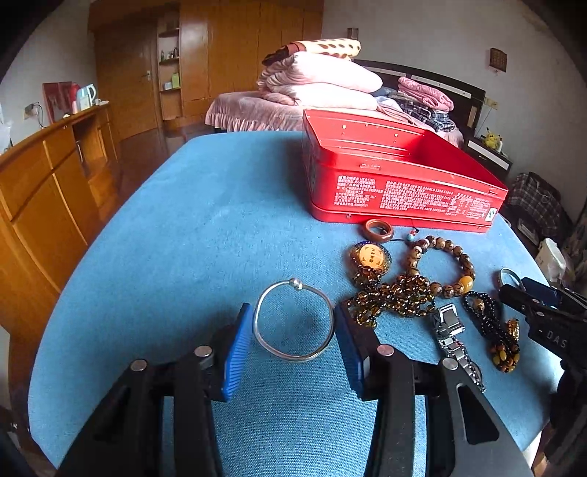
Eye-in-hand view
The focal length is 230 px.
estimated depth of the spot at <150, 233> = 18.5cm
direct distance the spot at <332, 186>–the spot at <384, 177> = 4.6cm
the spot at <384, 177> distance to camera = 17.2cm
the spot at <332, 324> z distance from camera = 11.6cm
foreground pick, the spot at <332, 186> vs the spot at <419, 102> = The spot at <332, 186>
